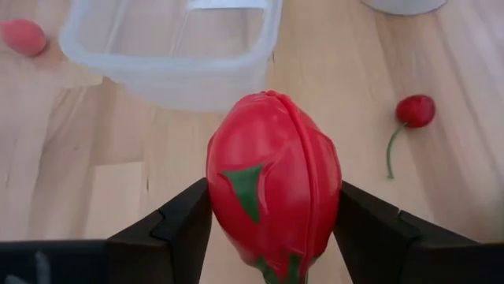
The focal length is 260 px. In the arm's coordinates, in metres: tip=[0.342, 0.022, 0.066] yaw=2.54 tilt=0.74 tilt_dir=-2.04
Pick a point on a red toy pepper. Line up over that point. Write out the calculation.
Red toy pepper: at (273, 173)
Going straight down, the gripper lands at: (276, 187)
Error right in the image ≈ -0.001 m
Error up in the image ≈ -0.003 m
Image right, in the arm's axes = (cos(yaw), sin(yaw)) = (cos(2.54), sin(2.54)) = (-0.824, 0.566)
Image up, in the arm's axes = (-sin(yaw), cos(yaw)) = (-0.566, -0.824)
Move = error right × image right + error up × image up = -0.001 × (-0.824, 0.566) + (-0.003) × (-0.566, -0.824) = (0.003, 0.002) m
New position = tip + move = (0.342, 0.022) + (0.003, 0.002) = (0.345, 0.024) m
Length of the move = √(0.003² + 0.002²) = 0.004 m
Already lined up (within 0.02 m)? 0.004 < 0.02, so yes
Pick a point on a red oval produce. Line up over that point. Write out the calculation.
Red oval produce: at (415, 110)
Going straight down, the gripper lands at: (276, 187)
Error right in the image ≈ 0.096 m
Error up in the image ≈ 0.063 m
Image right, in the arm's axes = (cos(yaw), sin(yaw)) = (cos(2.54), sin(2.54)) = (-0.824, 0.566)
Image up, in the arm's axes = (-sin(yaw), cos(yaw)) = (-0.566, -0.824)
Move = error right × image right + error up × image up = 0.096 × (-0.824, 0.566) + 0.063 × (-0.566, -0.824) = (-0.115, 0.002) m
New position = tip + move = (0.342, 0.022) + (-0.115, 0.002) = (0.227, 0.024) m
Length of the move = √((-0.115)² + 0.002²) = 0.115 m
Already lined up (within 0.02 m)? 0.115 ≥ 0.02, so no
